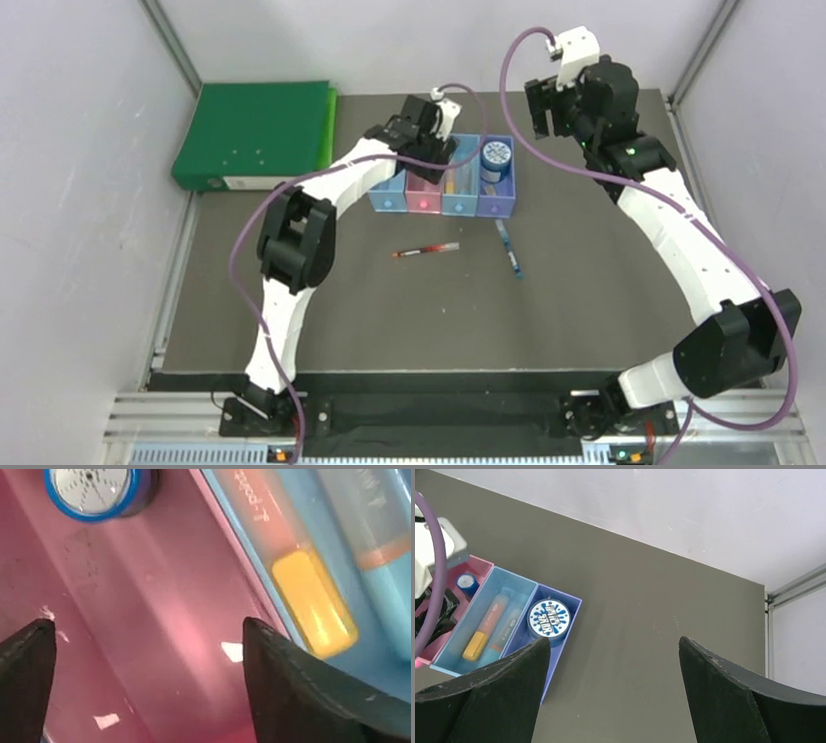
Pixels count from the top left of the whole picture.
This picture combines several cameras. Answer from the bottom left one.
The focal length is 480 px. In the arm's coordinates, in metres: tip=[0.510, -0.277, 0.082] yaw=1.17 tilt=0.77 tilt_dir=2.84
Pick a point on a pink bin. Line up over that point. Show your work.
Pink bin: pixel (173, 678)
Where the gripper would land: (159, 600)
Offset right in the picture ≈ 0.006 m
Offset up in the picture ≈ -0.034 m
Picture right, in the arm's axes = (cos(yaw), sin(yaw)) = (cos(1.17), sin(1.17)) = (0.390, 0.921)
Picture up, in the arm's axes = (-sin(yaw), cos(yaw)) = (-0.921, 0.390)
Move = offset right × picture right + offset up × picture up = 0.006 × (0.390, 0.921) + (-0.034) × (-0.921, 0.390) = (0.034, -0.008) m
Goal = tip + move = (0.510, -0.277) + (0.034, -0.008) = (0.544, -0.285) m
Distance to move = √(0.034² + (-0.008)²) = 0.035 m
Already lined up (within 0.02 m)? 0.035 ≥ 0.02, so no
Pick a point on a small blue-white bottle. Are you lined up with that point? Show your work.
Small blue-white bottle: pixel (94, 474)
Where the gripper would land: (159, 600)
Offset right in the picture ≈ -0.012 m
Offset up in the picture ≈ 0.047 m
Picture right, in the arm's axes = (cos(yaw), sin(yaw)) = (cos(1.17), sin(1.17)) = (0.390, 0.921)
Picture up, in the arm's axes = (-sin(yaw), cos(yaw)) = (-0.921, 0.390)
Move = offset right × picture right + offset up × picture up = -0.012 × (0.390, 0.921) + 0.047 × (-0.921, 0.390) = (-0.048, 0.007) m
Goal = tip + move = (0.510, -0.277) + (-0.048, 0.007) = (0.462, -0.270) m
Distance to move = √((-0.048)² + 0.007²) = 0.049 m
Lined up (within 0.02 m)? 0.049 ≥ 0.02, so no
